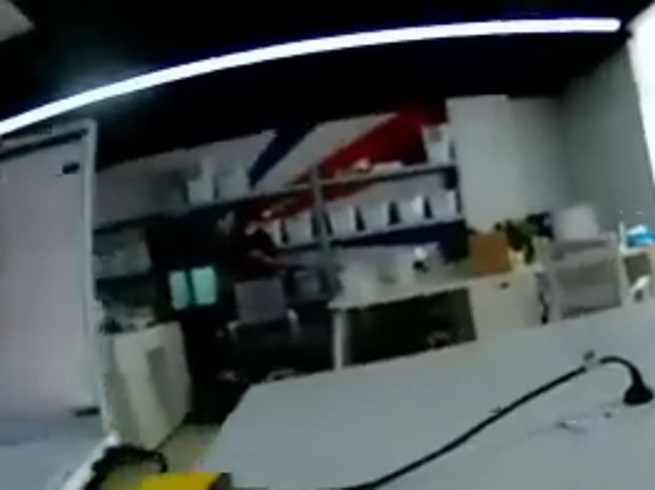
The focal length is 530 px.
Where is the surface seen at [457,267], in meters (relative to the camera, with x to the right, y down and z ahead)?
(0.791, 0.137, 3.126)

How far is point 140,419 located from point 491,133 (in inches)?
166.11

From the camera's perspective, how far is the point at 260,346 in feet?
13.114

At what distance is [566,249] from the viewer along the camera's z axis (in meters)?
2.701

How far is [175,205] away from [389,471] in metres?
4.869

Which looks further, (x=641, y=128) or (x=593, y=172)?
(x=593, y=172)

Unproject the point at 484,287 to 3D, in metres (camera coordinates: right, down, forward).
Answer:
(0.876, 0.239, 2.829)

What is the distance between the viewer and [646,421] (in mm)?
428

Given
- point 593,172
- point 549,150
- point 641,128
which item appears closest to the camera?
point 641,128

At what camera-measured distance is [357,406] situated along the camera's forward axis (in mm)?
770

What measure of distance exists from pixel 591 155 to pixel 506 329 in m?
2.837

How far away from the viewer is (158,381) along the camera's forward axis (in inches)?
131.50

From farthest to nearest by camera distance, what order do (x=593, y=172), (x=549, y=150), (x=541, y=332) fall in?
(x=549, y=150), (x=593, y=172), (x=541, y=332)

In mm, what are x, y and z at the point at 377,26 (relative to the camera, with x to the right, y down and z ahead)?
(300, -1701, 3850)

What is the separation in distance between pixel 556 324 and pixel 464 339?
211.3 centimetres

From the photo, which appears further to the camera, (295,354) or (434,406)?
(295,354)

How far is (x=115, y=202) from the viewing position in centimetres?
504.8

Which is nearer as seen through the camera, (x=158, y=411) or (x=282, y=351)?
(x=158, y=411)

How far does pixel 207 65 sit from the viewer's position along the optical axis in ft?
12.886

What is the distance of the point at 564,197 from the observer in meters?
4.999

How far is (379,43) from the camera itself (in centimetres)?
429.5

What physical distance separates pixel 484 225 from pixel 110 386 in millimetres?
3698

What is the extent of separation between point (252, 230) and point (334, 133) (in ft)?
4.174
